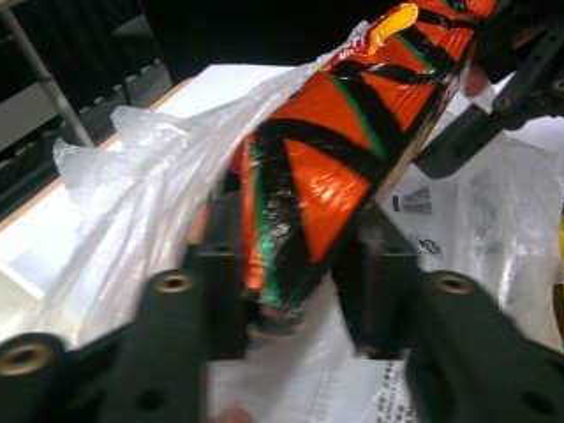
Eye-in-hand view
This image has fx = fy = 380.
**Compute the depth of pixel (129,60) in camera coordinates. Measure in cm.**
Somewhere near 231.7 cm.

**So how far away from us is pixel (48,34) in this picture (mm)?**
It's roughly 1881 mm from the lens.

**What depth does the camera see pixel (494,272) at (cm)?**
Looks like 24.5 cm.

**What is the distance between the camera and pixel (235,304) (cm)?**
It's 7.9 cm away.

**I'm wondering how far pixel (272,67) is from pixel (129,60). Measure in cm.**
Looks like 214.0 cm.

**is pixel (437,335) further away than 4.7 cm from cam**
Yes.

